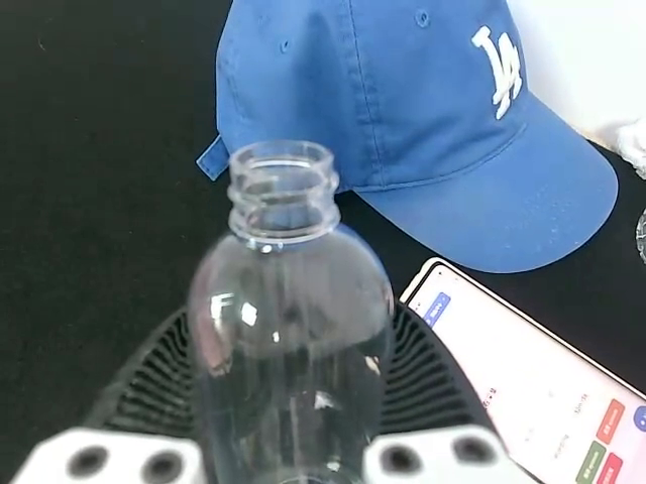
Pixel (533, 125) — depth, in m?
0.320 m
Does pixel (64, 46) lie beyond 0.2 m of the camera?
Yes
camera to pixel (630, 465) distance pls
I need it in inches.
9.4 in
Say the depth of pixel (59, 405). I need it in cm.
23.7 cm
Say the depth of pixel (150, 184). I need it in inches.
11.5 in
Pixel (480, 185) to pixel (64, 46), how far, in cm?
31.8 cm
